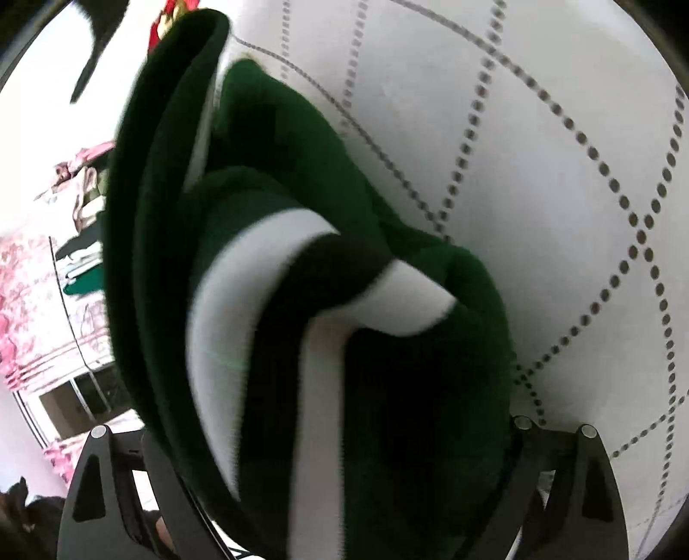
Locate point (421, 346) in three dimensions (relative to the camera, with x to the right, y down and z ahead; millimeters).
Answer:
(18, 12, 60)

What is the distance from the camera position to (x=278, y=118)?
0.258 ft

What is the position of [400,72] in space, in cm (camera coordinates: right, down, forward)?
(1.8, -7.0, 6.2)

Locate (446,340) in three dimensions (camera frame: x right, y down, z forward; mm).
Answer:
(25, 11, 60)

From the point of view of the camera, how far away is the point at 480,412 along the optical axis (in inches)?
2.22

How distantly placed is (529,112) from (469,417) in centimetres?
7.8

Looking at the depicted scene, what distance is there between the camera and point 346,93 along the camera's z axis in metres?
0.085

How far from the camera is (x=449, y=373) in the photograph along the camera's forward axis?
2.38 inches

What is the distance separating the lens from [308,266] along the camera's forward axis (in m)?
0.050

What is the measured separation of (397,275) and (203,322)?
0.039 meters

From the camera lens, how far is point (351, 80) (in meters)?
0.078

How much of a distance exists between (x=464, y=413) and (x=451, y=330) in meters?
0.022

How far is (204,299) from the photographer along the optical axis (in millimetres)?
45

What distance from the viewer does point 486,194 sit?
0.209 ft

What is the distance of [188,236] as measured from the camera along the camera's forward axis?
56mm
